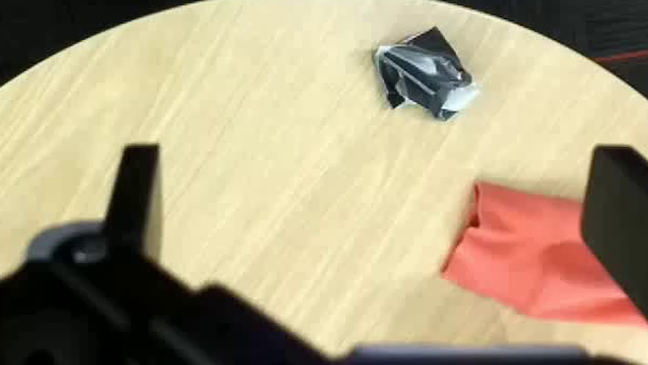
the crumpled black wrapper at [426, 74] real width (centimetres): 6.3
